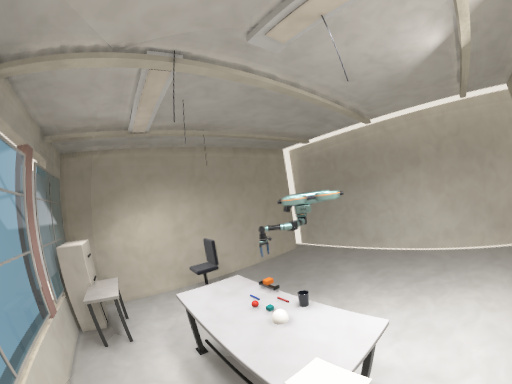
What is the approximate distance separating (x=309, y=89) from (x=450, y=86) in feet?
8.200

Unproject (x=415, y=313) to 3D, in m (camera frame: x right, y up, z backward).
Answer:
(1.923, -1.465, -1.707)

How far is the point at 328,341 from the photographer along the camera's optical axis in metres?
0.955

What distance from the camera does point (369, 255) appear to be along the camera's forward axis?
4.109 meters

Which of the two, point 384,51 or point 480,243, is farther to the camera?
point 480,243

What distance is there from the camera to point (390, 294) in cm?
233.9

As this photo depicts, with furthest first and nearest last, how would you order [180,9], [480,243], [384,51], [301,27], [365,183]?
[365,183]
[480,243]
[384,51]
[301,27]
[180,9]

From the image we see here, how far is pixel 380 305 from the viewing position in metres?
2.168

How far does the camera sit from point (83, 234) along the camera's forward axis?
287.3 cm

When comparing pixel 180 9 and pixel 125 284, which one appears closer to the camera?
pixel 180 9

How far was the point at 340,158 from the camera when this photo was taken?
5.135 metres

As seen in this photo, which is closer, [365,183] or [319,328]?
[319,328]

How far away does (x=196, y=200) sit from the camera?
4361 mm

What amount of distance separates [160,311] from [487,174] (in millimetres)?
6533

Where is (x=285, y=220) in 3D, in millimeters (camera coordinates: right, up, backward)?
(834, -806, -5857)

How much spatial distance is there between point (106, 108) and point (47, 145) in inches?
54.21

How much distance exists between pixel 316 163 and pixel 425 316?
478.8 centimetres

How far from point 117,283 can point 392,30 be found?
437.7 cm

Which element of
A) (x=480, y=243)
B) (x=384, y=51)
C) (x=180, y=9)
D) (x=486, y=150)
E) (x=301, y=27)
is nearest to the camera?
(x=180, y=9)

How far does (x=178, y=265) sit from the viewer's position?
155.24 inches

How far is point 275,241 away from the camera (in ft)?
18.233

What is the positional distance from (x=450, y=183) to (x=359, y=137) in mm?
2465

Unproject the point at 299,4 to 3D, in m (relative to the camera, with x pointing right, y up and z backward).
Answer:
(0.286, 1.231, -0.967)
